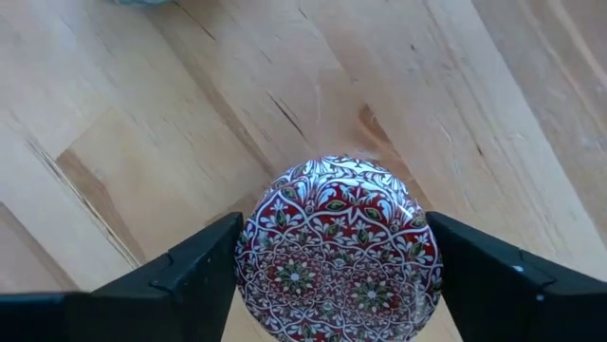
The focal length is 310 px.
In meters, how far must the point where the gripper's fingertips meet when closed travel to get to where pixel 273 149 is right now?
0.037

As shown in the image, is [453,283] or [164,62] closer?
[453,283]

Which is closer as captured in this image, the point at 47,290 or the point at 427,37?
the point at 427,37

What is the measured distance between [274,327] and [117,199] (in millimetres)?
98

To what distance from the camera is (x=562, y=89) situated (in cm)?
9.4

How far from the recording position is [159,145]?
0.127 metres

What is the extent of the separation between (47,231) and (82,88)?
8.0 cm

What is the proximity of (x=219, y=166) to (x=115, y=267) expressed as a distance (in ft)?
0.274

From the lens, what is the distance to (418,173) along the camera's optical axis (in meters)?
0.110

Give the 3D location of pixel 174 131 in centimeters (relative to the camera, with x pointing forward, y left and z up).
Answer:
(12.4, 5.5, 1.6)

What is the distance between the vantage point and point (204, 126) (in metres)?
0.121

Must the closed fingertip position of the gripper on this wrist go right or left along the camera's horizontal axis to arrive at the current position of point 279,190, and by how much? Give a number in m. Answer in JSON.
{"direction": "left", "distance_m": 0.019}

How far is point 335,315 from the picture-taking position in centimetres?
8.7

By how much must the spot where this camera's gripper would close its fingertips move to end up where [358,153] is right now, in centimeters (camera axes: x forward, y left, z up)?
(0.3, -0.8, 2.5)

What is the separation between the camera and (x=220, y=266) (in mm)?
82

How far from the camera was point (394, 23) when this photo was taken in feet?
0.320

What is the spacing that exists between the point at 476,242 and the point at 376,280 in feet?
0.092

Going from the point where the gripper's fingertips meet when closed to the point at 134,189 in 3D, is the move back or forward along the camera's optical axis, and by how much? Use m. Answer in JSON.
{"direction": "forward", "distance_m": 0.027}

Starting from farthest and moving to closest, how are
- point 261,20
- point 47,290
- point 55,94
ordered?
1. point 47,290
2. point 55,94
3. point 261,20

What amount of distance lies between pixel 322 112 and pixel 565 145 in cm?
8.0

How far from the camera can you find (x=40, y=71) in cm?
12.7

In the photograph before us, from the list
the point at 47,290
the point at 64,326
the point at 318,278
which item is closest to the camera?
the point at 64,326

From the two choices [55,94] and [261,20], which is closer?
[261,20]

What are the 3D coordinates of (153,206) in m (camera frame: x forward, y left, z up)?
(0.136, 0.070, -0.015)

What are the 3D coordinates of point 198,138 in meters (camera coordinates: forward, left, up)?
(0.122, 0.044, 0.014)

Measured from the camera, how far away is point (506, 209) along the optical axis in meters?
0.108

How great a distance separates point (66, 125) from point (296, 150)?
0.103 metres
